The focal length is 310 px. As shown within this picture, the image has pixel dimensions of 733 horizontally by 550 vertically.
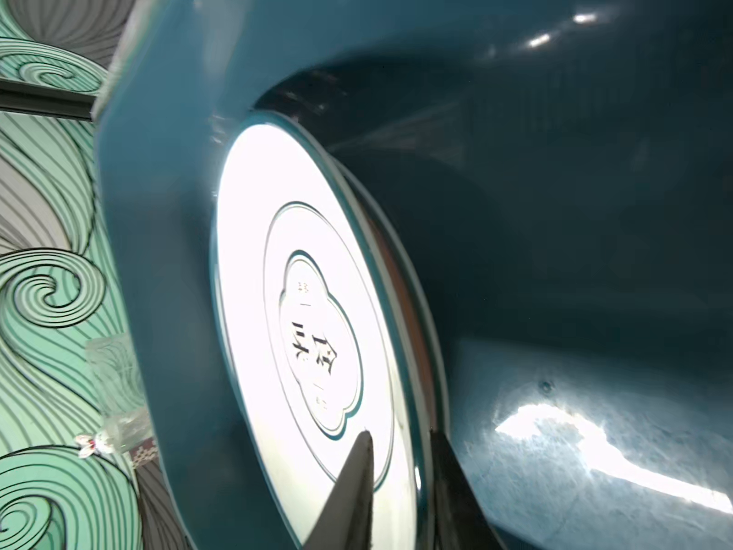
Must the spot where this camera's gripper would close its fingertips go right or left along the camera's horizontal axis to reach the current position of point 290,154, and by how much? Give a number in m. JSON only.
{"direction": "left", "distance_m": 0.036}

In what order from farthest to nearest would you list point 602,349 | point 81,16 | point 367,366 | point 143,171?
point 81,16 → point 143,171 → point 367,366 → point 602,349

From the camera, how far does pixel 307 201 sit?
0.132 metres

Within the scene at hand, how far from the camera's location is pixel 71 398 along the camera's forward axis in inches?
21.57

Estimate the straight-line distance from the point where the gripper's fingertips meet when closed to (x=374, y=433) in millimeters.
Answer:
39

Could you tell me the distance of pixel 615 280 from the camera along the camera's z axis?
8.2cm

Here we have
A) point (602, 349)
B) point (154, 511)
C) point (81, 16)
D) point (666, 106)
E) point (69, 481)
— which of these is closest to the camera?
point (666, 106)

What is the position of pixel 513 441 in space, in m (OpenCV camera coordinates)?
(0.058, 0.061, 0.116)

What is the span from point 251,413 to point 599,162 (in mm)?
236

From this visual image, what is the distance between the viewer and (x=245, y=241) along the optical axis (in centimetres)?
18.6

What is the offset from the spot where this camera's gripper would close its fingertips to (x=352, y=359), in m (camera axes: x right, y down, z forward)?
(-0.015, -0.014, 0.047)

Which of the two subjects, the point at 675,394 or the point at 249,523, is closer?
the point at 675,394

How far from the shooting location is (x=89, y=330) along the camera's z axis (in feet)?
1.848

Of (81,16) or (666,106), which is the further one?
(81,16)

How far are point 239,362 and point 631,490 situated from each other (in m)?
0.218

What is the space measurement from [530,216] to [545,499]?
3.92 inches

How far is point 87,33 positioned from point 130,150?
1.173ft

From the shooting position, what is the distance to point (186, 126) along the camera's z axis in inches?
6.82

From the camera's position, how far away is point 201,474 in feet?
0.780

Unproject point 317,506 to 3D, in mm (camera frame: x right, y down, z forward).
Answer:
(-26, 121, 177)

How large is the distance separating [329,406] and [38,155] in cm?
64.5

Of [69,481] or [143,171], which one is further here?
[69,481]

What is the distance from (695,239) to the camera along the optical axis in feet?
0.225

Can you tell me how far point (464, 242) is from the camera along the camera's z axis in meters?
0.114

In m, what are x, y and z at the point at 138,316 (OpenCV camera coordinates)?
(-0.150, 0.026, 0.224)

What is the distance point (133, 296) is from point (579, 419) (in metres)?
0.258

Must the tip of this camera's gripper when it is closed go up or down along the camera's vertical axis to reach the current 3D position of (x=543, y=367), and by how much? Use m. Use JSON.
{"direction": "up", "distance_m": 0.019}
